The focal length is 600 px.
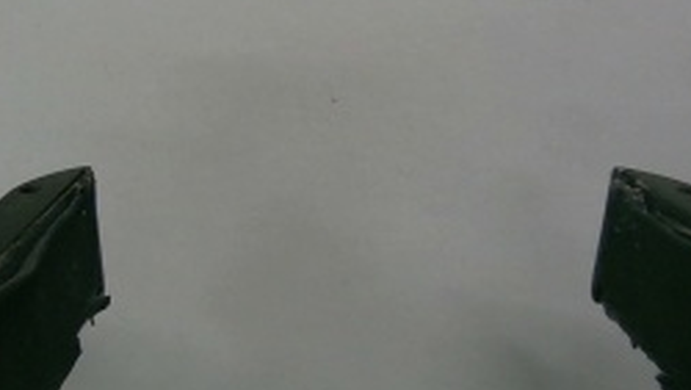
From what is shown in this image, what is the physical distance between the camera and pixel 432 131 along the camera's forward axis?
15.5cm

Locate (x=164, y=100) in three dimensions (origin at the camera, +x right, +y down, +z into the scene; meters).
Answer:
(-0.049, -0.025, 0.158)

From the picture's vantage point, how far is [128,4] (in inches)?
6.87

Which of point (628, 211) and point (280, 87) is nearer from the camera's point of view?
point (628, 211)

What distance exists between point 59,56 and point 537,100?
133 mm

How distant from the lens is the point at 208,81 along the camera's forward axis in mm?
161

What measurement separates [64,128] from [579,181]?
131 mm

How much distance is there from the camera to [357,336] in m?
0.130

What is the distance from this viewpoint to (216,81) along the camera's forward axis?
6.34 inches

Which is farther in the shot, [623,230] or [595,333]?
[595,333]

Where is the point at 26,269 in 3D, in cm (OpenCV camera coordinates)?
(-3.8, 0.9, 6.9)

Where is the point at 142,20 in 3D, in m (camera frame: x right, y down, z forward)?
(-0.060, -0.052, 0.171)

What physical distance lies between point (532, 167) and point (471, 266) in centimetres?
3.1

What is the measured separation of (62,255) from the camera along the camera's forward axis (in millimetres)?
79

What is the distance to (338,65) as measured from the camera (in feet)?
0.539

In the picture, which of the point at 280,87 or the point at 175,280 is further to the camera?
the point at 280,87

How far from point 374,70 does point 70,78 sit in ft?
0.277

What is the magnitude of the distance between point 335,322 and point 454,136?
56 millimetres

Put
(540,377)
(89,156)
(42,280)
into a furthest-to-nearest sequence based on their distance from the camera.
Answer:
1. (89,156)
2. (540,377)
3. (42,280)

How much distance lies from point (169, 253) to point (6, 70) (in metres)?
0.078

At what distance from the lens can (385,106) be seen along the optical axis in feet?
0.519

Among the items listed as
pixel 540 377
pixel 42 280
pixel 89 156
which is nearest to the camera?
pixel 42 280

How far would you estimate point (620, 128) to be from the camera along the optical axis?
15.6 centimetres
